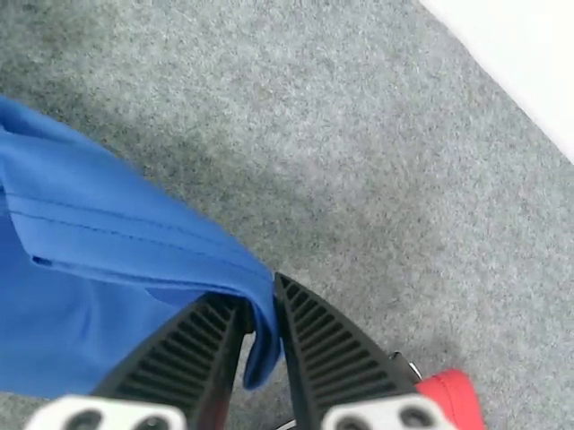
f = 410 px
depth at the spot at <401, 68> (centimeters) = 32.6
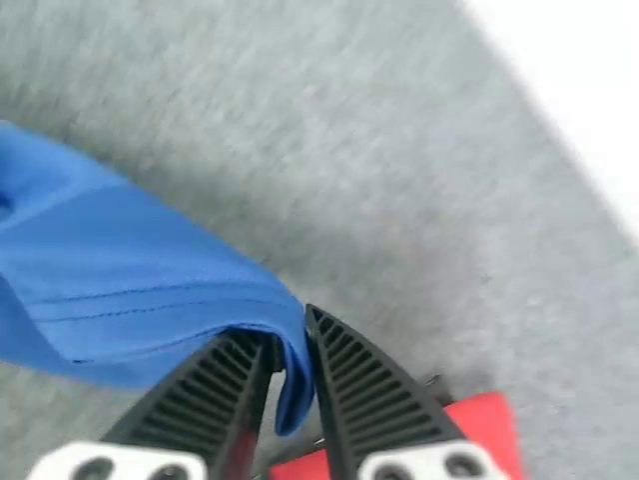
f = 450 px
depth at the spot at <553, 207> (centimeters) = 41.9
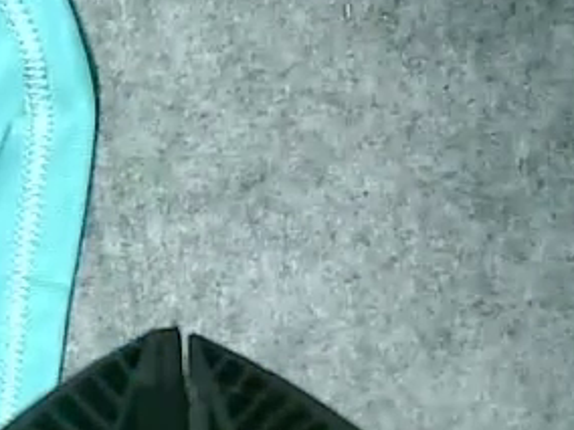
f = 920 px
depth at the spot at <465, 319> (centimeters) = 23.3
